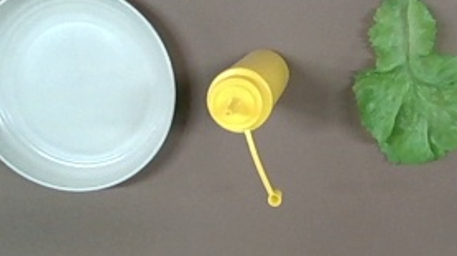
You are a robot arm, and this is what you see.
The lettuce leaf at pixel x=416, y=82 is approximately 0.096 metres in width.
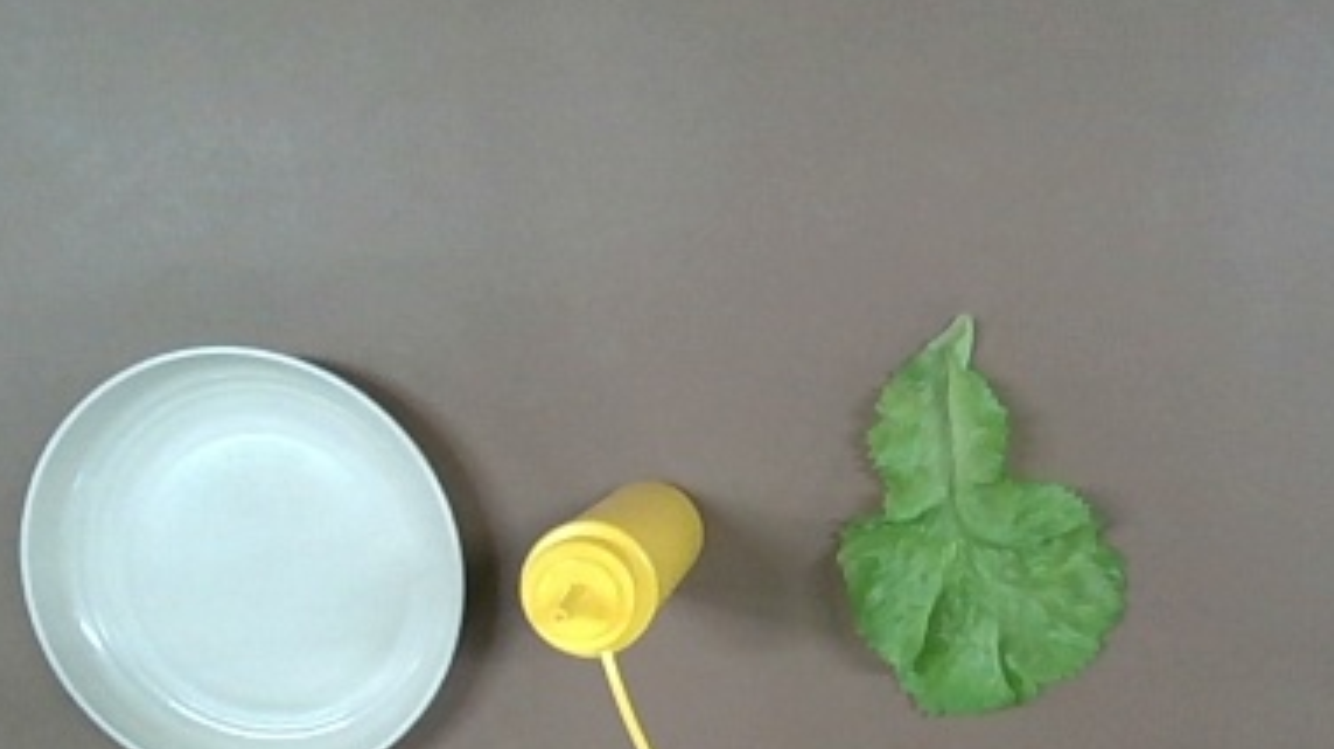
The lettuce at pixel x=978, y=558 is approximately 0.098 metres in width.
